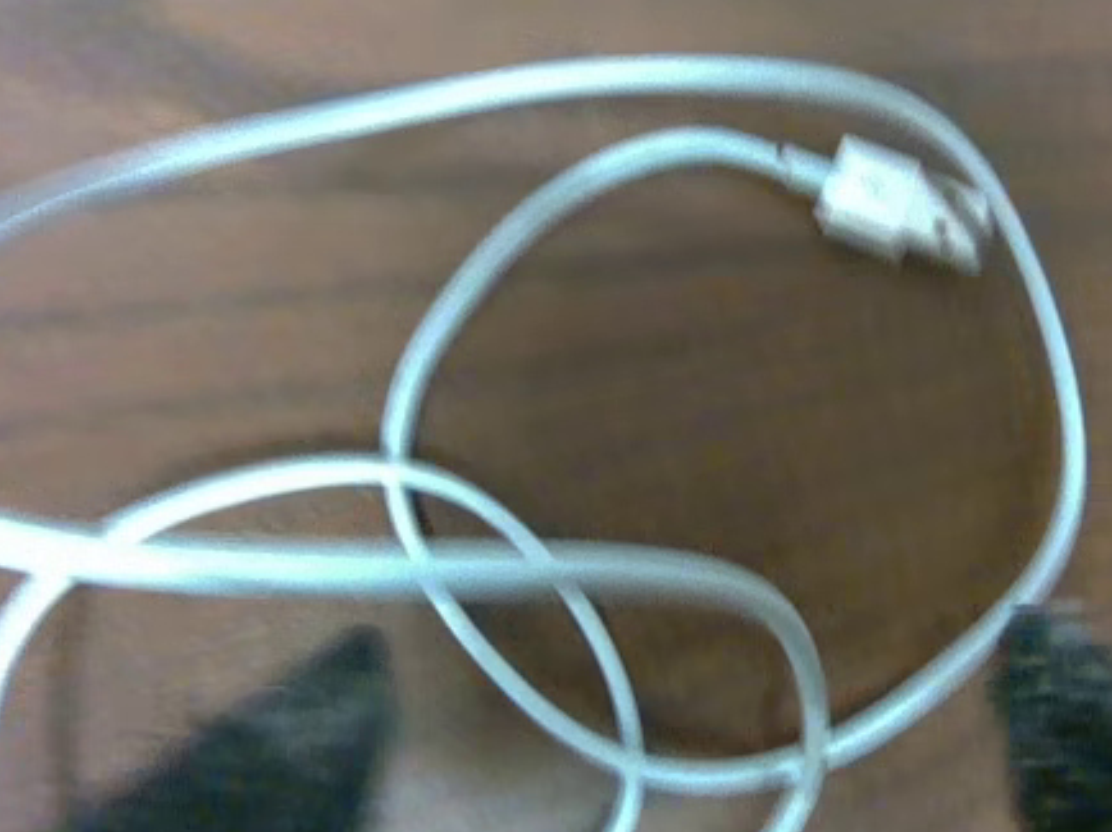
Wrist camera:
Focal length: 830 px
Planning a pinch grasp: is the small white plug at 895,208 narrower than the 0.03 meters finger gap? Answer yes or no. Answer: yes
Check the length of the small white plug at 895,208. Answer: It comes to about 0.028 meters.
